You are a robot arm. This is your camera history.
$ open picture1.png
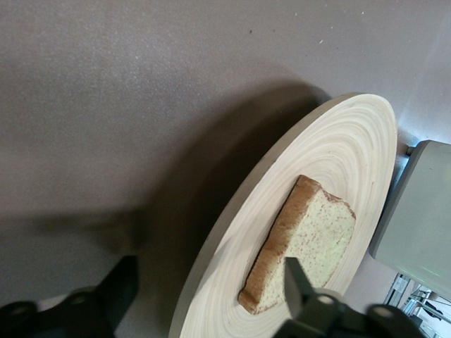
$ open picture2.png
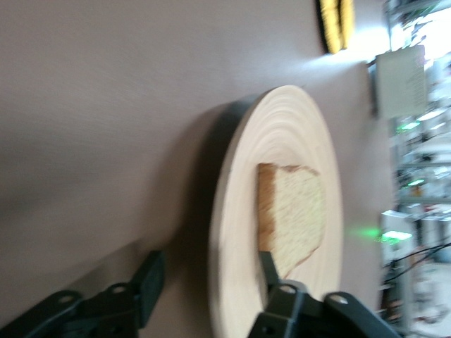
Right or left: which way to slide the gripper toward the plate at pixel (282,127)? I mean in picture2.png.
right
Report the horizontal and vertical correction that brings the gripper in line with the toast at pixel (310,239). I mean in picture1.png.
right 7.4 cm, up 0.6 cm
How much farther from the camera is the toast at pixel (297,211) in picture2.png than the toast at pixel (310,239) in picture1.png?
8.6 cm
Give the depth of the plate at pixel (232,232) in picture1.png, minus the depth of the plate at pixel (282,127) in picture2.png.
-13.8 cm
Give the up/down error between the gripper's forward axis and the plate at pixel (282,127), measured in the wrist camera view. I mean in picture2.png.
up 9.8 cm
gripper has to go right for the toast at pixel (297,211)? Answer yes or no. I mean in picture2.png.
yes
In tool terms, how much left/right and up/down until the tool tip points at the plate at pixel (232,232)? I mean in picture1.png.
right 1.3 cm, up 3.2 cm
